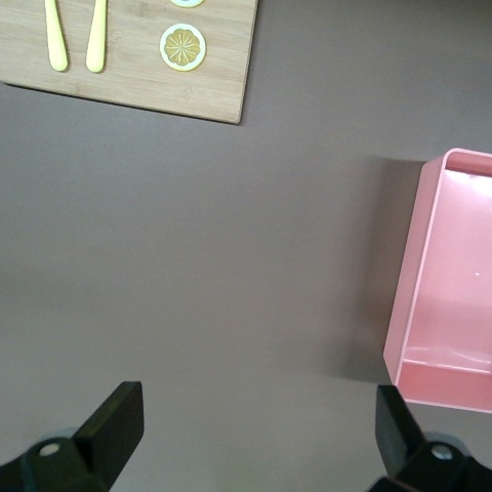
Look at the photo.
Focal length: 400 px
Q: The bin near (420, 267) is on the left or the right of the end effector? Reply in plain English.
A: To reach the bin near (420, 267), the hand has to go right.
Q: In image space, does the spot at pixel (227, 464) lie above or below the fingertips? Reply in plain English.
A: The spot at pixel (227, 464) appears below the fingertips in the camera image.
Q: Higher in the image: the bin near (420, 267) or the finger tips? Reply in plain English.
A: In the image, the bin near (420, 267) appears higher than the finger tips.
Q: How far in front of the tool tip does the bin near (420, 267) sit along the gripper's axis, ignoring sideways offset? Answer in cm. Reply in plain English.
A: Projected onto the approach axis, the distance from the fingertips to the bin near (420, 267) comes to 32.0 cm.
